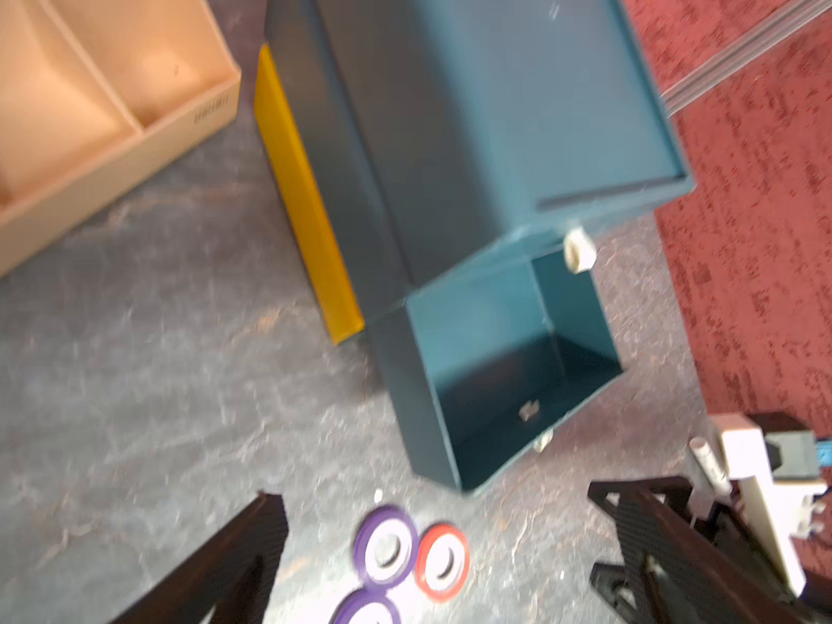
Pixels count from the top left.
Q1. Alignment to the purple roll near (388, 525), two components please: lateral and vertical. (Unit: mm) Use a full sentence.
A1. Move 51 mm to the left and 189 mm down to align with the purple roll near (388, 525).

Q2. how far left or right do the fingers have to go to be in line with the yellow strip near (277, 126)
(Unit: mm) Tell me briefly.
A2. 127 mm to the left, approximately.

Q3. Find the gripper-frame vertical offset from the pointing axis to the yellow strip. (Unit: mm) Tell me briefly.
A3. 84 mm up in the tool frame.

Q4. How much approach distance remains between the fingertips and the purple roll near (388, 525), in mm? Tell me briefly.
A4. 119 mm in the pointing direction.

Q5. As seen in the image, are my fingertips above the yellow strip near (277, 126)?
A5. No.

